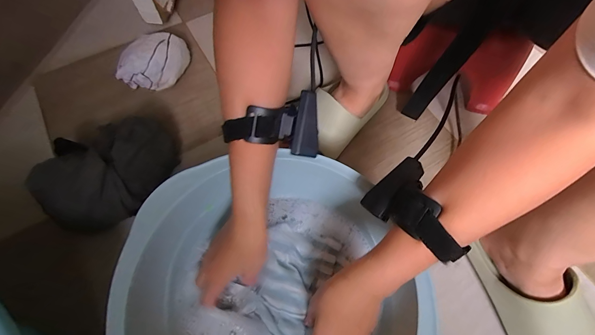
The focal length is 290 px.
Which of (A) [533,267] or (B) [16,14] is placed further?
(B) [16,14]

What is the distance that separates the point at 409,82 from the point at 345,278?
1.281 feet

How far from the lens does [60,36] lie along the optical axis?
2.041 feet

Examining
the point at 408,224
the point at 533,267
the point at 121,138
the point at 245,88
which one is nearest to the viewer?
the point at 408,224

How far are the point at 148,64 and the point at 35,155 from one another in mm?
279

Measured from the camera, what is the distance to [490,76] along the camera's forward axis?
1.566ft

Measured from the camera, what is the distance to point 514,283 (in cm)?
35.5

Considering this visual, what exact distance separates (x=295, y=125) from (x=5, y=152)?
20.66 inches

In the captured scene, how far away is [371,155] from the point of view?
49.1cm

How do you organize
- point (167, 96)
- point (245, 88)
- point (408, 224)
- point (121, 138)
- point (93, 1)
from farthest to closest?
1. point (93, 1)
2. point (167, 96)
3. point (121, 138)
4. point (245, 88)
5. point (408, 224)

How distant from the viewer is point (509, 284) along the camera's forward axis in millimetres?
362

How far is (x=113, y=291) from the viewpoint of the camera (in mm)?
302

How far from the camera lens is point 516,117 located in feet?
0.668

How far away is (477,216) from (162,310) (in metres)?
0.349

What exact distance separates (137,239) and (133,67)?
321 millimetres

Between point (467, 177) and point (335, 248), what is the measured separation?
20.7 cm

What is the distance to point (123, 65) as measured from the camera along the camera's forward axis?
50.2 cm

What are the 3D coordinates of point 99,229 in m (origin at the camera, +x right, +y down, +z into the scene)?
(-0.277, 0.086, 0.427)

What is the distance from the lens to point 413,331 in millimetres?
290

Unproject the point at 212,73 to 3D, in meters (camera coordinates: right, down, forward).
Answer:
(-0.161, -0.180, 0.563)

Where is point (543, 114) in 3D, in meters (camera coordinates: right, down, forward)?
(0.164, -0.035, 0.190)

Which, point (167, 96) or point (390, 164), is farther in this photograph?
point (167, 96)

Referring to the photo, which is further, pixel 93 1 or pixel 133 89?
pixel 93 1
